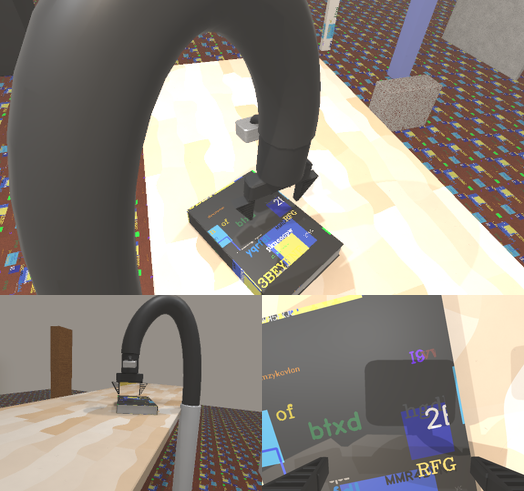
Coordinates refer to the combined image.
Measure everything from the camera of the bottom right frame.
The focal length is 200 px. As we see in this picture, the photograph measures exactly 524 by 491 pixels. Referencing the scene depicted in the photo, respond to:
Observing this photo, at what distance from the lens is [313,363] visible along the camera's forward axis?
132 millimetres

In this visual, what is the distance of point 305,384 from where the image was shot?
134 mm

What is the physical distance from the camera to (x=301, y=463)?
0.470 feet

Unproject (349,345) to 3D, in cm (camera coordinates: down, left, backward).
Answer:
(-3.1, 2.9, -13.1)

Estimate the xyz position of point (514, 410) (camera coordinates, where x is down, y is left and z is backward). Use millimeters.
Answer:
(15, -102, -177)

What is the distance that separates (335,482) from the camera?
0.146 m

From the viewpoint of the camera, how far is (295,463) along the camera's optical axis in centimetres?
14.3

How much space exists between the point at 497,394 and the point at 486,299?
0.077 meters

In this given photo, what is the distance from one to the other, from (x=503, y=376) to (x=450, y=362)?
0.214ft

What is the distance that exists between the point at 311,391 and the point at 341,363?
28mm

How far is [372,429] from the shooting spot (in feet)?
0.461

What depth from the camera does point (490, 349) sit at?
16.8cm

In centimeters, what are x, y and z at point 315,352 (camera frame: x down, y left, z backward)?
(-2.7, 5.1, -13.1)

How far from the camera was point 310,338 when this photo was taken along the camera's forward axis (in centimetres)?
13.0

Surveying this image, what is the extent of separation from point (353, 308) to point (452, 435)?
108 mm

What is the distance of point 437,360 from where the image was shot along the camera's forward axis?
134mm
